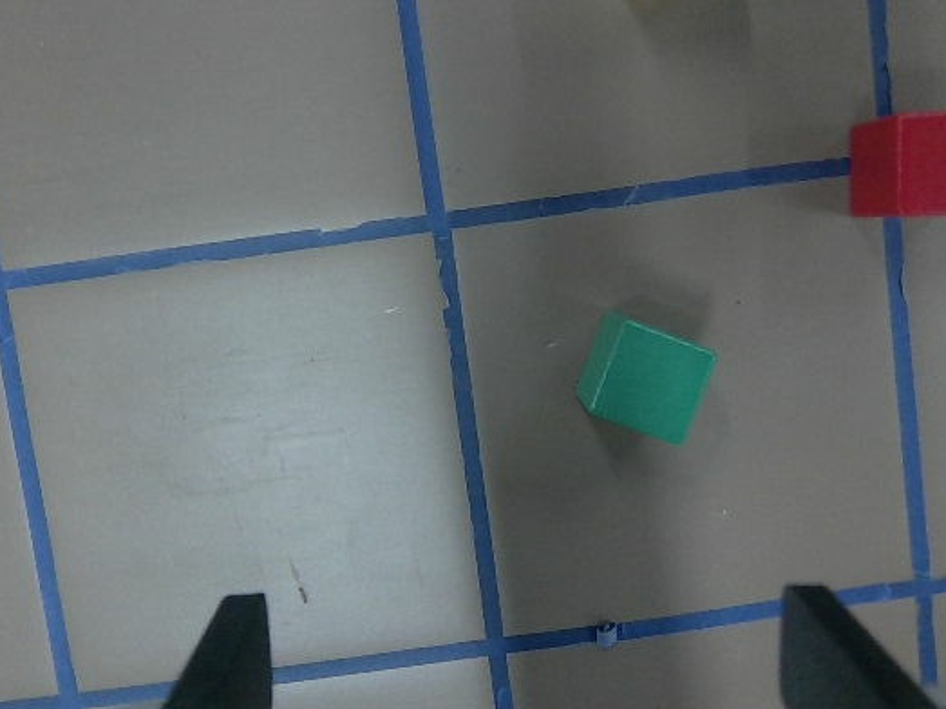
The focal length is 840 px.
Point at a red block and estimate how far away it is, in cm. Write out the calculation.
Position in the image: (916, 163)
Edge pixels: (922, 113), (926, 214)
Size in pixels = sqrt((926 - 922)^2 + (214 - 113)^2) = 101 px
True size ≈ 4.8 cm
Distance from the camera = focal length * true size / size in pixels = 840 * 4.8 / 101 = 39.9 cm
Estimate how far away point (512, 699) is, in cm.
47.2
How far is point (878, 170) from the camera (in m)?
0.416
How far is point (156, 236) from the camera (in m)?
0.444
